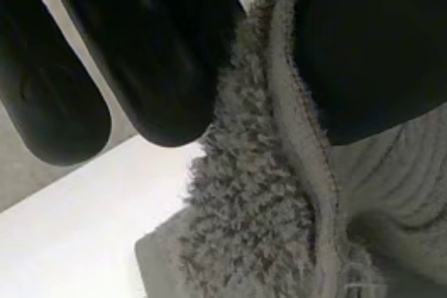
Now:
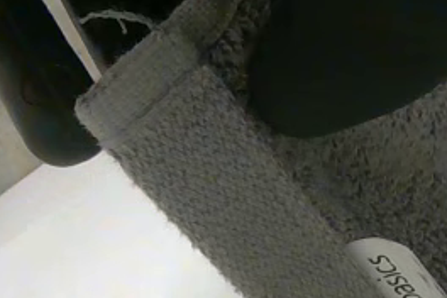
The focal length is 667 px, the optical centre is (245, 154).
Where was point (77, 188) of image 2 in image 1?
out of view
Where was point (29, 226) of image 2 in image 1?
out of view
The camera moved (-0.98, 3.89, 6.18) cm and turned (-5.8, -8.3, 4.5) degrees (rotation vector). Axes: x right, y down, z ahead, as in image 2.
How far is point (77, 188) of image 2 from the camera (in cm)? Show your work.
Match in image 1: out of view, so can't triangulate
Depth ≈ 53.1 cm
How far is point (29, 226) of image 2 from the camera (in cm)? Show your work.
Match in image 1: out of view, so can't triangulate
Depth ≈ 52.9 cm
